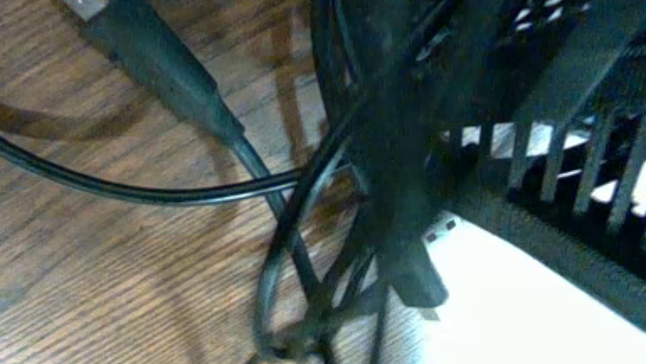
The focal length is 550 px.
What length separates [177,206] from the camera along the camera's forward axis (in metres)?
0.12

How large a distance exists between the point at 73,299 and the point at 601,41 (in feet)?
0.36

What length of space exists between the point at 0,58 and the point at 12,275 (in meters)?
0.04

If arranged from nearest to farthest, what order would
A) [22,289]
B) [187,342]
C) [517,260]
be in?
[22,289] < [187,342] < [517,260]

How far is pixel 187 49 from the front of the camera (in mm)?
106

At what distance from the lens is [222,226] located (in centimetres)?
13.1

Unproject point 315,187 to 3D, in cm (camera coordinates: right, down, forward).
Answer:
(-0.2, 0.2, 12.7)

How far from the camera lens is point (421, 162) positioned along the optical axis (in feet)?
0.32

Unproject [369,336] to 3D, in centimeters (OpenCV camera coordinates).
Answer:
(1.4, 4.7, 16.6)

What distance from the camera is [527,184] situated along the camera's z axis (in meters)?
0.09

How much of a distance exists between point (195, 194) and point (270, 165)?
0.02 meters

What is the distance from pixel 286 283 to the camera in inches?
5.72

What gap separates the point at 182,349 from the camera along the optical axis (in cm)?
13.6

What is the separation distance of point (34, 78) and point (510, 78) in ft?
0.28

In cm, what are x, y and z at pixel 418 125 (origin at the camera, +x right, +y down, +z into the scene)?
(1.5, -0.9, 9.4)

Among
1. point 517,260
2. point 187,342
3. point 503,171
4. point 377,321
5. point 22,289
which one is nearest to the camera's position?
point 503,171

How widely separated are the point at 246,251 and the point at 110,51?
5.7cm

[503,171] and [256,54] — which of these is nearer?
[503,171]

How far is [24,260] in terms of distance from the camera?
0.363 feet

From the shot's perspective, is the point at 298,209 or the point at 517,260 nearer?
the point at 298,209

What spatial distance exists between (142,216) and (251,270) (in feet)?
0.11

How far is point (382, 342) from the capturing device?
17.0 cm

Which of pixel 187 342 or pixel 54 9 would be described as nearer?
pixel 54 9
